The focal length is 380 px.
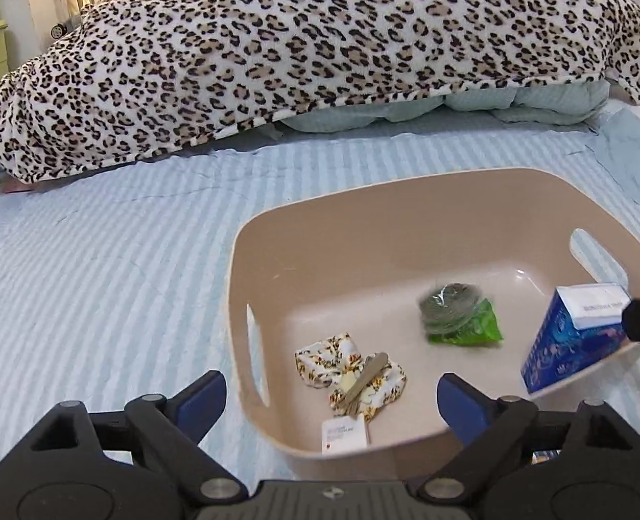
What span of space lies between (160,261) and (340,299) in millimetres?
222

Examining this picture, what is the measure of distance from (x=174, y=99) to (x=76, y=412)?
0.594 meters

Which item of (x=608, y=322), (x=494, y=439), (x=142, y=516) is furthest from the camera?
(x=608, y=322)

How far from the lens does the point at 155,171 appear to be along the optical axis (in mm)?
597

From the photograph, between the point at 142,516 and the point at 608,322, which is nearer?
the point at 142,516

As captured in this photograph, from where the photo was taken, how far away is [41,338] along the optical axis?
34.1 cm

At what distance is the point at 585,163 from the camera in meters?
0.523

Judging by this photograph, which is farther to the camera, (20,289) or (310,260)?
(20,289)

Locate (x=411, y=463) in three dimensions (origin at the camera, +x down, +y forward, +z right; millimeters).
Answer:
(100, 166, 45)

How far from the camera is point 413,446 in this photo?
0.147 m

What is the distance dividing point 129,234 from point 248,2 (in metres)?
0.394

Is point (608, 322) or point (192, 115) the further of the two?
point (192, 115)

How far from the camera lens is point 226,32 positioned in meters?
0.505

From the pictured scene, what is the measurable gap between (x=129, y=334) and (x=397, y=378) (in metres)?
0.258

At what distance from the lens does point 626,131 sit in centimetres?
53.7

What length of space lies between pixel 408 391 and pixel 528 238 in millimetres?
197

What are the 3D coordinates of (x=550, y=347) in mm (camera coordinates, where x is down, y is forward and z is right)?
(59, 227, 161)

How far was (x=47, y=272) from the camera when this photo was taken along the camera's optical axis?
1.411 ft

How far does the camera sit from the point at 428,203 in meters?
0.320

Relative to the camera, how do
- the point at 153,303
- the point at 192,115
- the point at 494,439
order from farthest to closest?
the point at 192,115 → the point at 153,303 → the point at 494,439

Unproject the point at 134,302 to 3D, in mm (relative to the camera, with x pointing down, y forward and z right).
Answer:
(43, 374, -200)

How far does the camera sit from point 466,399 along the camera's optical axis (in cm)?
10.8

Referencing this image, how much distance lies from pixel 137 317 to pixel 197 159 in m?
0.336
